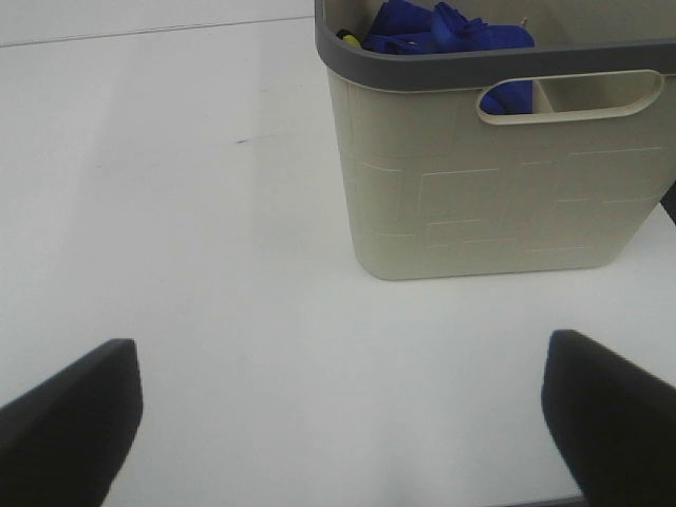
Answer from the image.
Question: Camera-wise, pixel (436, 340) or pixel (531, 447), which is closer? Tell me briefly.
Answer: Pixel (531, 447), it seems.

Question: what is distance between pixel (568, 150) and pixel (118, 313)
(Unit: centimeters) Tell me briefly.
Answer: About 35.0 cm apart.

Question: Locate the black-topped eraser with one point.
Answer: The camera can't see the black-topped eraser from here.

